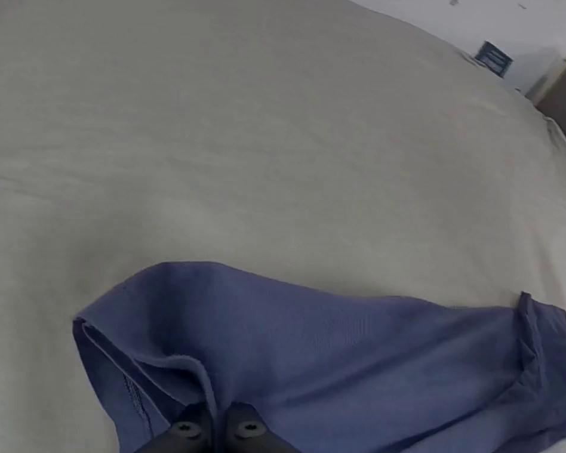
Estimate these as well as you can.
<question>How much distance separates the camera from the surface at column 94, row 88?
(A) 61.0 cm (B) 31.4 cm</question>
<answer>B</answer>
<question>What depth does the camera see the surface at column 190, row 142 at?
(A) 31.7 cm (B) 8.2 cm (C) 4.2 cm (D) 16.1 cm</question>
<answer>A</answer>
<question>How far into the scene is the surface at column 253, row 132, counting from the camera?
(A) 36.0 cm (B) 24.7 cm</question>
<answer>A</answer>
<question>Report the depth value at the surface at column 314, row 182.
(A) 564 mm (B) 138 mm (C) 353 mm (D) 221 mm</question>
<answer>C</answer>
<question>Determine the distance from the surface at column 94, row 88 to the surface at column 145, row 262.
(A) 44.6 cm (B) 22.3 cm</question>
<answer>B</answer>
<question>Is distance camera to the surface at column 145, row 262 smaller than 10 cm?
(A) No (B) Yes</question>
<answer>A</answer>
